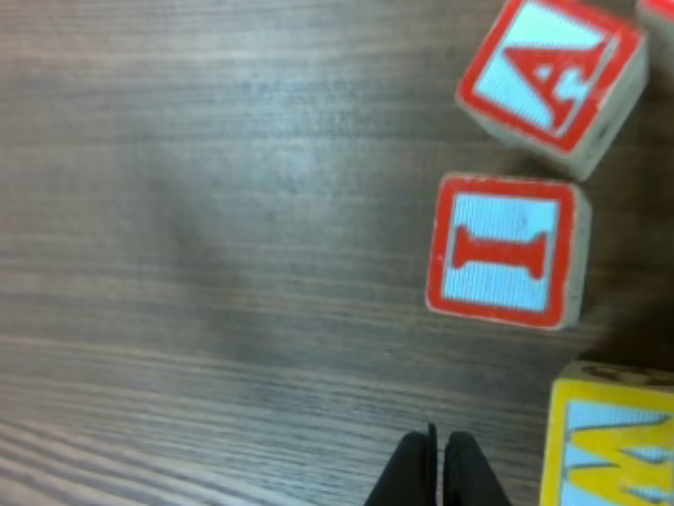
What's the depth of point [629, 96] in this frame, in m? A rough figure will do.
about 0.13 m

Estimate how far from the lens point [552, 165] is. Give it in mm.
about 140 mm

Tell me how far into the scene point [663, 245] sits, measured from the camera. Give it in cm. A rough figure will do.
about 14 cm

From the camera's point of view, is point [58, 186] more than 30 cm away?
no

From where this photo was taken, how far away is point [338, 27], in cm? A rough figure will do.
about 18 cm

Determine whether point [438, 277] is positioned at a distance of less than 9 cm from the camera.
no

